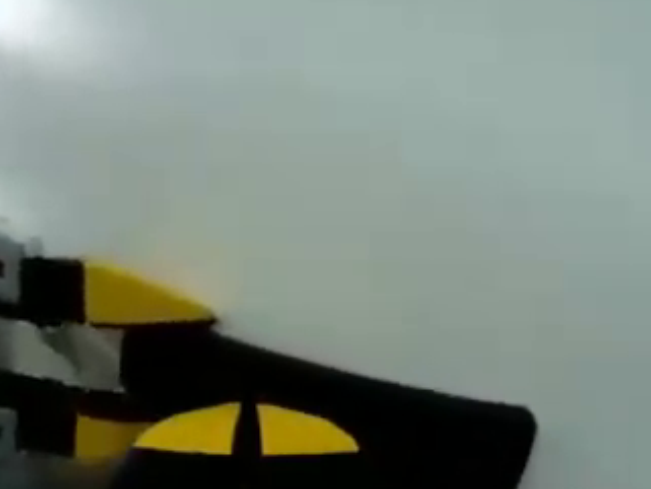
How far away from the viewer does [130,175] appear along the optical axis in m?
0.192

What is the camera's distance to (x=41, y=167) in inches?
8.93

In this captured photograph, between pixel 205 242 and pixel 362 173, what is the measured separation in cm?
7.0

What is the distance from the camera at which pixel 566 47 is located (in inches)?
4.81

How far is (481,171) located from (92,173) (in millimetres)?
191

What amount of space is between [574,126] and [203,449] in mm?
142

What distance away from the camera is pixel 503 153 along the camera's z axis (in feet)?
0.428

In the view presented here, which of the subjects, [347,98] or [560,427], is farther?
[347,98]

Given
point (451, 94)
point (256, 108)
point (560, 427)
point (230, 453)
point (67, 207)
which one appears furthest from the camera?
point (67, 207)

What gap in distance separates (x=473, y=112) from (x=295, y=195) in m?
0.071

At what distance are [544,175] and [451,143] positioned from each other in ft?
0.110

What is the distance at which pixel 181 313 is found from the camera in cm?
14.6

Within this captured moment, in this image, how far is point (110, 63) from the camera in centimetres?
21.0

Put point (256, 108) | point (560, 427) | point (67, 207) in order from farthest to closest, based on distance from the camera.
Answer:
point (67, 207), point (256, 108), point (560, 427)

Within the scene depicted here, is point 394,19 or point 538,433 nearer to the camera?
point 538,433

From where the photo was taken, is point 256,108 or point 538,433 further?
point 256,108

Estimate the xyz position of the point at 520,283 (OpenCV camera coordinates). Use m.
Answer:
(0.062, 0.013, 0.125)

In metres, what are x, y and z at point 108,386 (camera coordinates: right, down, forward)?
(-0.102, 0.072, 0.182)

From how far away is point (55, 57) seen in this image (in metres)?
0.239

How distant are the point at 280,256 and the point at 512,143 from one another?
0.298 feet

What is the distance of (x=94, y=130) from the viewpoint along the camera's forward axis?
0.208 metres

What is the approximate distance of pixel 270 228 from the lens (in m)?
0.160

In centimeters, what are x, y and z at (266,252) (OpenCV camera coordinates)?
(-2.2, 0.3, 16.0)
